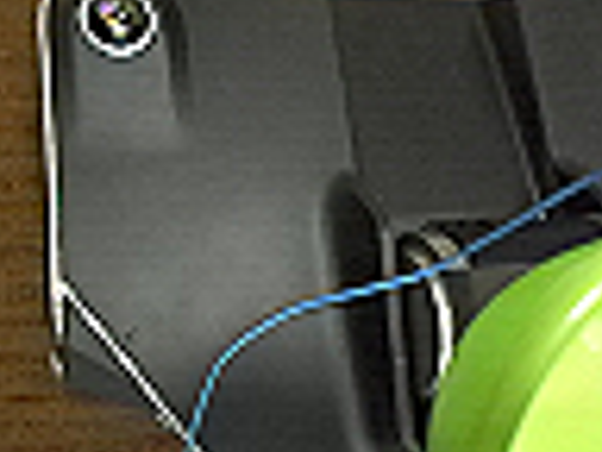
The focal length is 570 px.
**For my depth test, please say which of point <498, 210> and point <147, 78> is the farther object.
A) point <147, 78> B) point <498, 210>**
B) point <498, 210>

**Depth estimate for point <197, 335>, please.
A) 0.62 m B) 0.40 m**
B) 0.40 m

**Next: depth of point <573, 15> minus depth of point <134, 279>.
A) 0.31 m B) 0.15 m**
B) 0.15 m

